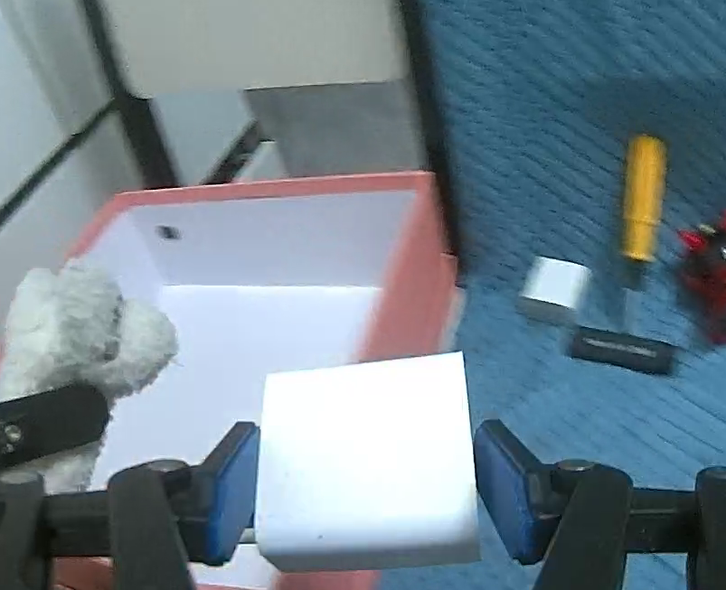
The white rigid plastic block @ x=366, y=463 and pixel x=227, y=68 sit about 498 mm from each other.
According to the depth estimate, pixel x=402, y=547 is 123 mm from the camera.
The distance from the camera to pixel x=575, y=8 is 406 mm.
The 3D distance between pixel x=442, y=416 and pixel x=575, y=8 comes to 368 mm.
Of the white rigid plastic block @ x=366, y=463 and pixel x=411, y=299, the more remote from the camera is pixel x=411, y=299.
